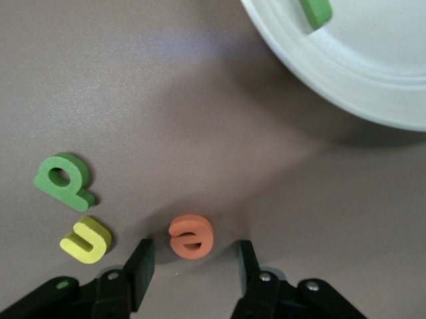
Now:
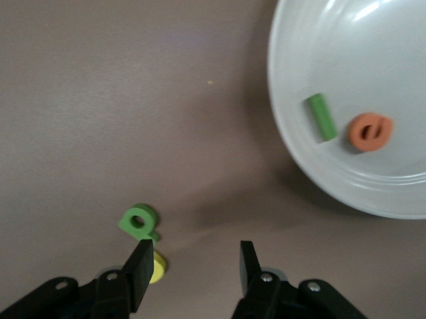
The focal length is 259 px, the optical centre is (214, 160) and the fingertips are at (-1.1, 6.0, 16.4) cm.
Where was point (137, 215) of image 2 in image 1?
[58, 167]
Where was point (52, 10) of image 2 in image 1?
out of view
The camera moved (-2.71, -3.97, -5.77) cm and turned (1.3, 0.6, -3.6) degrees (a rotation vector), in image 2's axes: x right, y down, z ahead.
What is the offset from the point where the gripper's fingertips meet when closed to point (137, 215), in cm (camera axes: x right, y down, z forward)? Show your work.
Match in image 1: (58, 167)
Lens distortion: small
Corrected for the turn = (58, 167) rotated by (-1.3, -0.6, 3.6) degrees = (54, 163)
Shift in x = 54 - 137 = -83 px
Pixels from centre = 54 - 214 = -160 px
Depth = (focal length * move right - pixels from centre * move ahead) / shift = (259 * (-2.71) - (-160) * (-5.77)) / (-83) = (-701.89 - 923.2) / (-83) = -1625.09 / (-83) = 19.6 cm
Right of the camera = (x - centre x) * depth / focal length = (137 - 214) * 19.6 / 259 = -5.8 cm
Down from the camera = (y - centre y) * depth / focal length = (215 - 160) * 19.6 / 259 = 4.2 cm
Offset = (right, down, depth) - fingertips = (-5.8, 4.2, 19.6) - (-1.1, 6.0, 16.4) = (-4.7, -1.8, 3.2) cm
Between the fingers? no
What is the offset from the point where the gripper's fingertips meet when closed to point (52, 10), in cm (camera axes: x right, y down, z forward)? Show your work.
Match in image 1: out of view, so can't triangulate
Estimated depth ~ 16.7 cm
Right of the camera ~ -10.6 cm
Down from the camera ~ -9.9 cm
Offset = (right, down, depth) - fingertips = (-10.6, -9.9, 16.7) - (-1.1, 6.0, 16.4) = (-9.5, -15.9, 0.3) cm
Between the fingers? no
